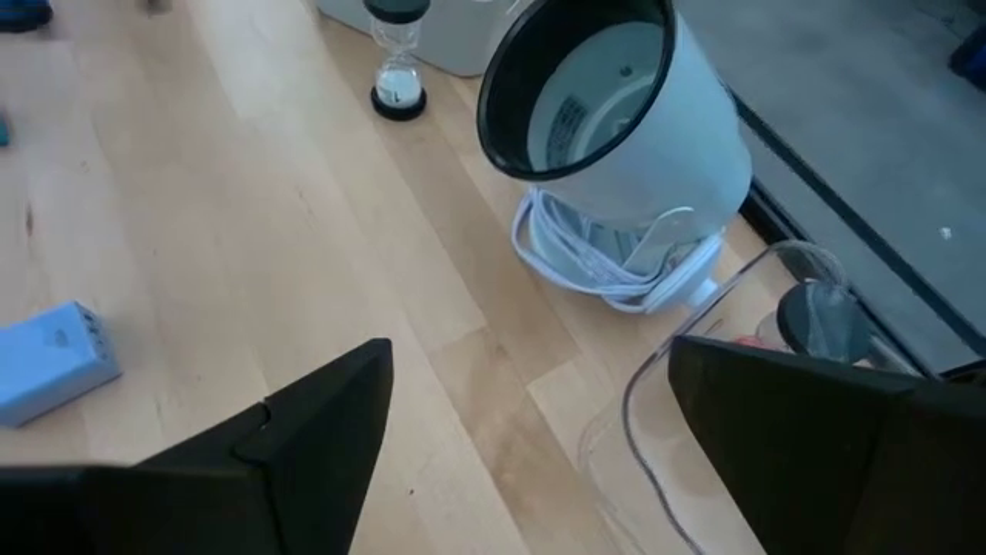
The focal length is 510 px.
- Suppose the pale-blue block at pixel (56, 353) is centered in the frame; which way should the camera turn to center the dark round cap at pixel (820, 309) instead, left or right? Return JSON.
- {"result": "right"}
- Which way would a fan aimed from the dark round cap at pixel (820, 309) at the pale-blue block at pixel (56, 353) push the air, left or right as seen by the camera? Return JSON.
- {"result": "left"}
